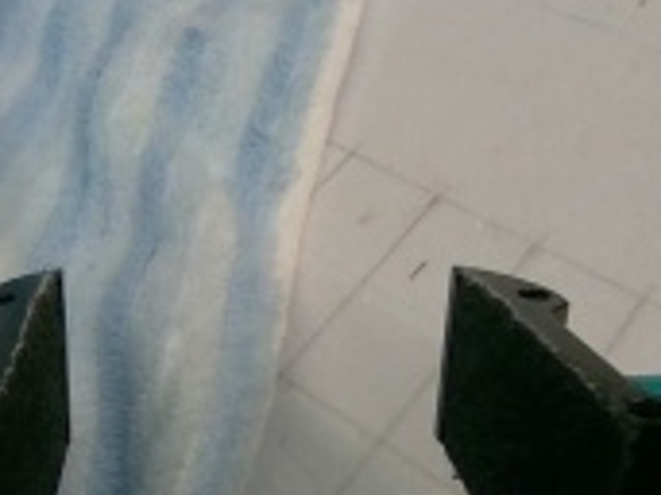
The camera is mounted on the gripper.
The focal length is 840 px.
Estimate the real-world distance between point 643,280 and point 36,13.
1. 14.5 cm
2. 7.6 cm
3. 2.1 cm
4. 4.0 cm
1.
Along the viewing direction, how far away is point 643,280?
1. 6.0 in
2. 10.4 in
1.
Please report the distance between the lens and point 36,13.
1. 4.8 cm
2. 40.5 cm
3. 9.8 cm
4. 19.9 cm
4.
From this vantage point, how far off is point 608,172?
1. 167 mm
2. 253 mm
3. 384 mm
1.
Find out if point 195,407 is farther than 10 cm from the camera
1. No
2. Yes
2.
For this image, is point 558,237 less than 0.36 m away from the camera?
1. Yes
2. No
1.
